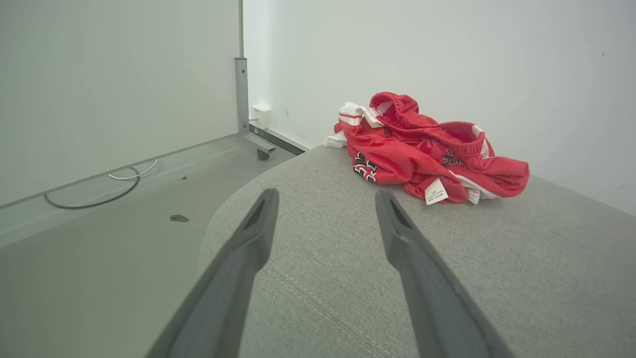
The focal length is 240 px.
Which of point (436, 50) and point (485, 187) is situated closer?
point (485, 187)

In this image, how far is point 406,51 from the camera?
0.682 m

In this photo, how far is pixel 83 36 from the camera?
55.5 centimetres

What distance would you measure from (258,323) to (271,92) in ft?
3.286

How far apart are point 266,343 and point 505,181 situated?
327 millimetres

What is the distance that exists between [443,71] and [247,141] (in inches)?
34.41

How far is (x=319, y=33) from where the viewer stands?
81.0cm

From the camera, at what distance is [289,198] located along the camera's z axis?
1.064 ft

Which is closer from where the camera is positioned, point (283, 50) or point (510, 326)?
point (510, 326)

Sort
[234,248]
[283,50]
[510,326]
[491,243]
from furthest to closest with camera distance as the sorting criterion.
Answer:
1. [283,50]
2. [491,243]
3. [510,326]
4. [234,248]

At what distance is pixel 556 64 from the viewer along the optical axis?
511 mm

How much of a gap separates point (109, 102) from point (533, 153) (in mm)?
1152

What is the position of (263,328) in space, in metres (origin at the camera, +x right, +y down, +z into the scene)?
(-0.049, 0.126, 0.217)

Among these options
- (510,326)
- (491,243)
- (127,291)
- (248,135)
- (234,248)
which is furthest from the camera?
(248,135)

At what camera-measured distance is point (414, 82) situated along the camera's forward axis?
70.2 centimetres

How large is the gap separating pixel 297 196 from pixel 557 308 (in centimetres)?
29.6

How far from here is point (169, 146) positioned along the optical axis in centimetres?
83.4

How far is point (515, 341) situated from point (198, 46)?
999 mm

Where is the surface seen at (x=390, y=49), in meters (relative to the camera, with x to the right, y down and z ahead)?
(0.213, -0.415, 0.703)

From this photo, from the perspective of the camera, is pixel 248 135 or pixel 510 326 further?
pixel 248 135

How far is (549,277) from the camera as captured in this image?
23.8cm

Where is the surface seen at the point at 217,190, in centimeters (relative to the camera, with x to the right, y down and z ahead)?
(-35.3, -0.1, 84.4)

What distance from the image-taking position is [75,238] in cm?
60.2
